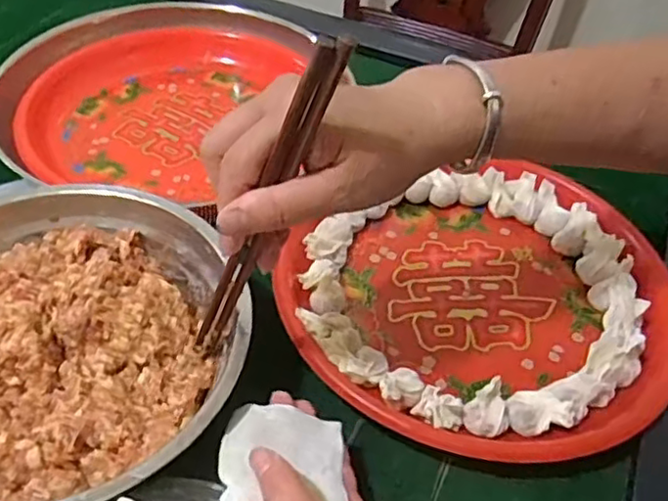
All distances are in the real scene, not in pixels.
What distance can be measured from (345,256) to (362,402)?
0.138m

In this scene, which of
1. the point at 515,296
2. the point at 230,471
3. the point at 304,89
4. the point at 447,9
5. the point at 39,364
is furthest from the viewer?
the point at 447,9

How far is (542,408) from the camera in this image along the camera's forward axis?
0.410 metres

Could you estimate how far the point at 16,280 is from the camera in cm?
40.2

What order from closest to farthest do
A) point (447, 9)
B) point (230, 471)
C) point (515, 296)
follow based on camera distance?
point (230, 471) → point (515, 296) → point (447, 9)

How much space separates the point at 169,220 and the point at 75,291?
8.4 cm

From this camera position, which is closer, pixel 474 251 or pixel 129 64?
pixel 474 251

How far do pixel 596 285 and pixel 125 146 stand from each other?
41.7 centimetres

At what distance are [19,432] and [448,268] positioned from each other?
327mm

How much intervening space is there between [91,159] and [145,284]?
21.5 cm

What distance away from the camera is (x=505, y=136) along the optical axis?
34.8 cm

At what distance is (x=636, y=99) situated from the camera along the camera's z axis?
347mm

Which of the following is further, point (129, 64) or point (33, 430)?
point (129, 64)

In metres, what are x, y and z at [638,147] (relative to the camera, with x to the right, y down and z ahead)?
(0.166, -0.057, 0.363)

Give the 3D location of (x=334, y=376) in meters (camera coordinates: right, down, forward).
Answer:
(0.000, 0.080, 0.409)

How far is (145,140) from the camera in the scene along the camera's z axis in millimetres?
593

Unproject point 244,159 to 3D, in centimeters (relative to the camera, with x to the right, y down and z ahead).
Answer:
(-4.1, -4.2, 29.6)

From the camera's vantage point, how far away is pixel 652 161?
1.238 feet

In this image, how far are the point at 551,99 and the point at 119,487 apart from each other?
0.290 metres

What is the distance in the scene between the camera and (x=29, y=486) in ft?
1.108

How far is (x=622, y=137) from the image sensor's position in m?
0.357

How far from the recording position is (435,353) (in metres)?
0.462

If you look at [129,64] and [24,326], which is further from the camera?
[129,64]
